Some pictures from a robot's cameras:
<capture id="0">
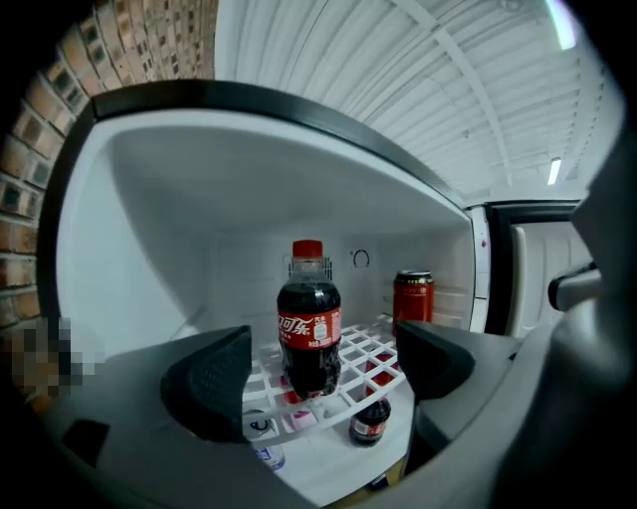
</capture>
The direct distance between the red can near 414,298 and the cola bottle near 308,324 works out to 6.6 inches.
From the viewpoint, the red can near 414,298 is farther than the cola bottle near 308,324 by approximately 3.2 inches.
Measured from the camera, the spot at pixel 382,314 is 13.0 inches away.
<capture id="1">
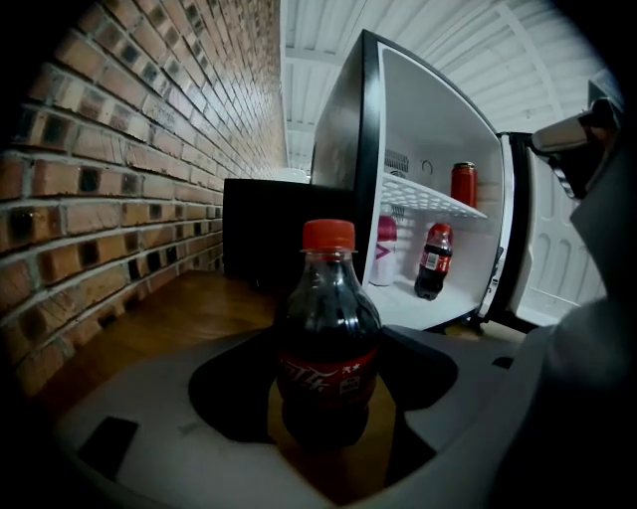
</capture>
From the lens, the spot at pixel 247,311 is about 11.0 inches away.
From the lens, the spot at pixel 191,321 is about 8.4 inches away.
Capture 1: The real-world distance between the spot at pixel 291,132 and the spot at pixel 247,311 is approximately 131.6 inches.
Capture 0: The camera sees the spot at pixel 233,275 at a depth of 8.1 inches.
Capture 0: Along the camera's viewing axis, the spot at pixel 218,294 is 7.5 inches out.
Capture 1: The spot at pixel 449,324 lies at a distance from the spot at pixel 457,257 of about 8.0 inches.
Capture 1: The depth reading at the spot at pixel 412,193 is 8.4 inches.
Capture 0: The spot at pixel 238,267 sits 8.3 inches from the camera.
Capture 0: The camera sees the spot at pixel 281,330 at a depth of 5.0 inches.
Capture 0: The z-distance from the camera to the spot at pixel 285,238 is 9.7 inches.
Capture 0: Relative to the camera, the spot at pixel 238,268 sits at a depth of 8.3 inches.
